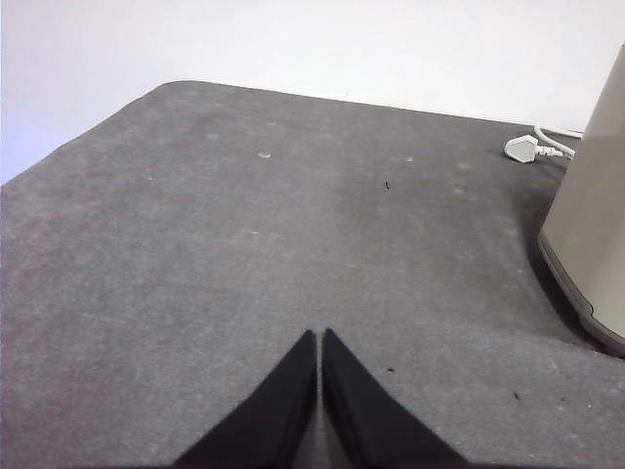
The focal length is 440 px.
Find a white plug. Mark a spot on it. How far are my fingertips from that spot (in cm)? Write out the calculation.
Where the fingertips would meet: at (323, 341), depth ≈ 12.3 cm
White plug: at (521, 149), depth ≈ 57.1 cm
Forward = object depth − fingertip depth = 57.1 − 12.3 = 44.8 cm
Right of the fingertips ≈ 25.8 cm
Down from the fingertips ≈ -14.0 cm
Total distance = √(forward² + right² + down²) = √(44.8² + 25.8² + (-14.0)²) = 53.6 cm
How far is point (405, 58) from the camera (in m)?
0.683
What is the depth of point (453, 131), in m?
0.647
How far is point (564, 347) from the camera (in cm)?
29.9
